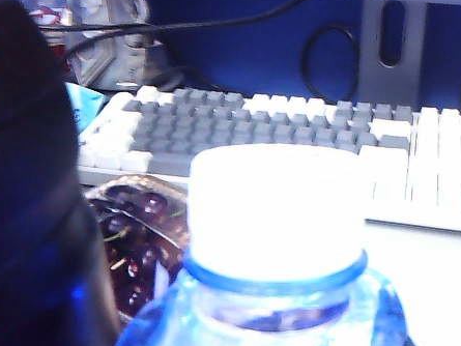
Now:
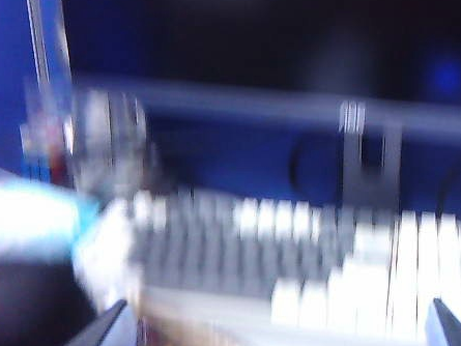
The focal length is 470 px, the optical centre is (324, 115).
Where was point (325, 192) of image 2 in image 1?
[339, 91]
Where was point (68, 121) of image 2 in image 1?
[65, 12]
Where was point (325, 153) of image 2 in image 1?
[339, 47]
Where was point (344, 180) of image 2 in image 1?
[359, 72]
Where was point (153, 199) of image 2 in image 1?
[159, 90]
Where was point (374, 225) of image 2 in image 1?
[392, 113]
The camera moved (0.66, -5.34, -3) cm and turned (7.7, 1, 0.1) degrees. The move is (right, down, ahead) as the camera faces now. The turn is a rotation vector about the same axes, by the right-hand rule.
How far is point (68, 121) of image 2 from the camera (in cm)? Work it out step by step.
Match in image 1: (65, 12)
Lens distortion: small
Without the rotation = (65, 12) rotated by (-7.7, -1, -0.1) degrees = (59, 76)
Shift in y = 76 − 121 = -45 px
Pixels from centre = 76 − 115 = -39 px
Depth = (focal length × move down − pixels from centre × move ahead) / shift = (470 × (-5.34) − (-39) × (-3)) / (-45) = (-2509.8 − 117) / (-45) = -2626.8 / (-45) = 58.4 cm
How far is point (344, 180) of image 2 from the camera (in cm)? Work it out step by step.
Match in image 1: (359, 72)
Lens distortion: small
Without the rotation = (359, 72) rotated by (-7.7, -1, -0.1) degrees = (351, 135)
Shift in y = 135 − 180 = -45 px
Pixels from centre = 135 − 115 = 20 px
Depth = (focal length × move down − pixels from centre × move ahead) / shift = (470 × (-5.34) − 20 × (-3)) / (-45) = (-2509.8 − (-60)) / (-45) = -2449.8 / (-45) = 54.4 cm
